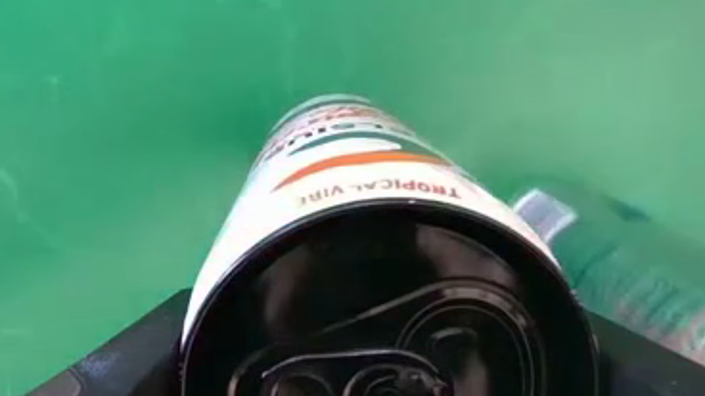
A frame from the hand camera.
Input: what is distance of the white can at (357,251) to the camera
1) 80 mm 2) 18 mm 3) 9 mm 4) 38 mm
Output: 1
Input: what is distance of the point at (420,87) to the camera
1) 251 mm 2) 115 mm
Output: 1
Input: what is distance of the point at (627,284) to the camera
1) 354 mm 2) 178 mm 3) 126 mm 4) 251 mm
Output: 2
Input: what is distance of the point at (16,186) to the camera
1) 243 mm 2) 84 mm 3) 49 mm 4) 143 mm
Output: 1
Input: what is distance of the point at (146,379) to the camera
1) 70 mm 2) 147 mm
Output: 1
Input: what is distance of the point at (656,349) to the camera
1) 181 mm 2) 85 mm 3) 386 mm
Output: 2
